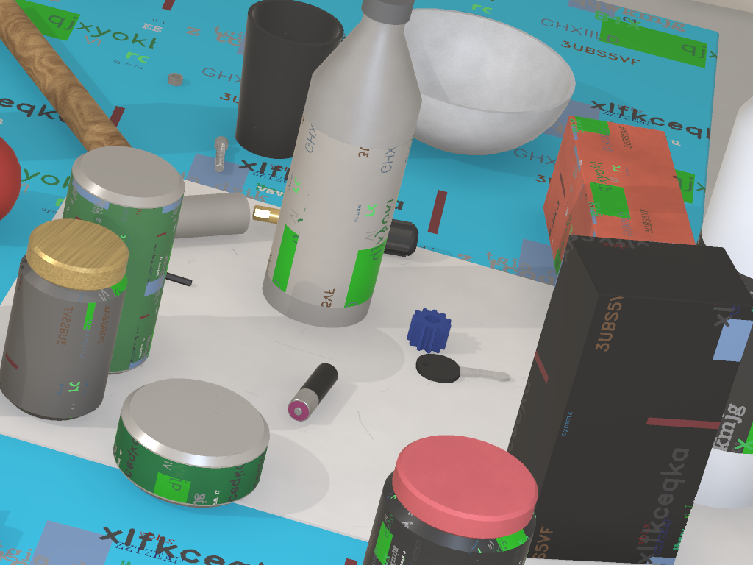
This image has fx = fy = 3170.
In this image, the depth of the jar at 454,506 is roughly five feet.
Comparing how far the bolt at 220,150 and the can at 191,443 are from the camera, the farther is the bolt.
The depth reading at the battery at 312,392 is six feet.
